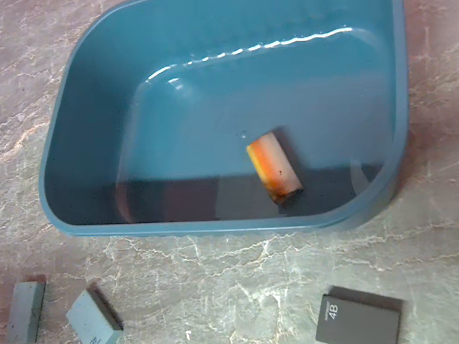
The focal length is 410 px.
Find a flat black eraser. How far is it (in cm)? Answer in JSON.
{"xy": [360, 326], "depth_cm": 22.7}
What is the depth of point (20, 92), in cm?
43.4
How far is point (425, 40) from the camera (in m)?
0.275
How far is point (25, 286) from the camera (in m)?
0.331
